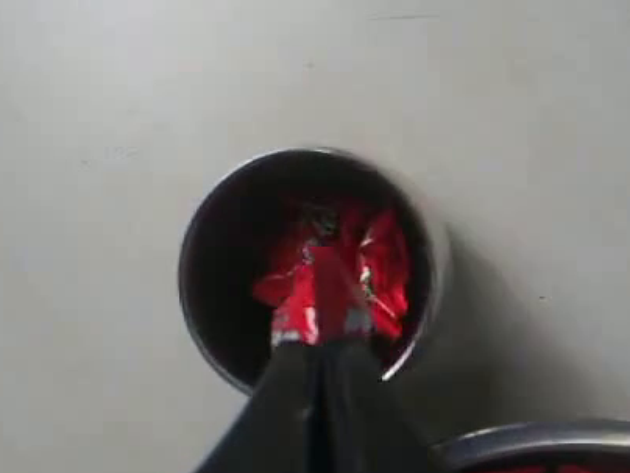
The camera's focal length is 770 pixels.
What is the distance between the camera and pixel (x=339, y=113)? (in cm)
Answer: ~27.0 centimetres
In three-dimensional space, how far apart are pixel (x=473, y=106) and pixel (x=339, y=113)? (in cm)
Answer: ~4.7 centimetres
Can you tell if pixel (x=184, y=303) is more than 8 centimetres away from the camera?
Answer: yes
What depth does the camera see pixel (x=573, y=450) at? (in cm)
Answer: ~22.0 centimetres
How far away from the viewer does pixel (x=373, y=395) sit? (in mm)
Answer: ~98 millimetres
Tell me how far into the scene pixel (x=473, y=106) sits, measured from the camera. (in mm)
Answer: ~262 millimetres
